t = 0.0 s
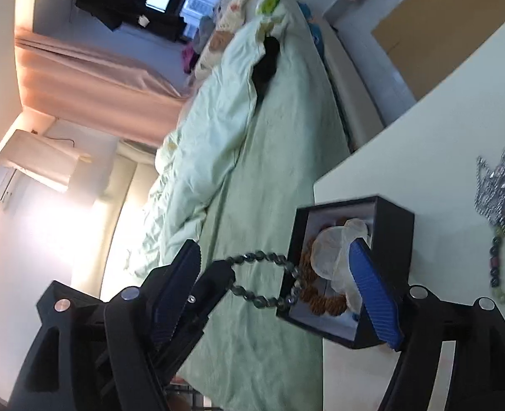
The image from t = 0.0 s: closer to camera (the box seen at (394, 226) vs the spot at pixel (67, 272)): the box seen at (394, 226)
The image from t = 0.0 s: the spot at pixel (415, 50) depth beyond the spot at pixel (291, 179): 27.2 centimetres
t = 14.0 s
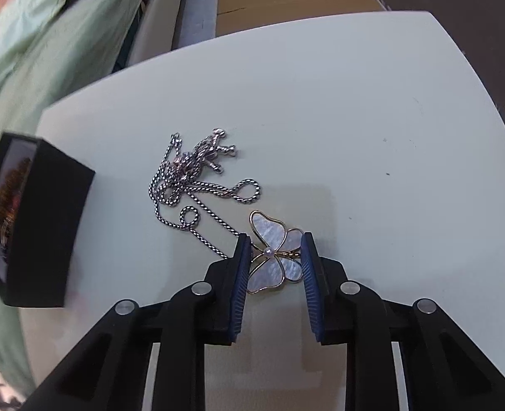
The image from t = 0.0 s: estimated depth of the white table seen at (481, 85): 13.9 centimetres
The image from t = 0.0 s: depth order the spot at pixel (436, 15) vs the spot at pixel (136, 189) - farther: the spot at pixel (136, 189)
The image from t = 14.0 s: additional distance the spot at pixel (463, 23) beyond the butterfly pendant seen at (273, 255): 21.0 centimetres
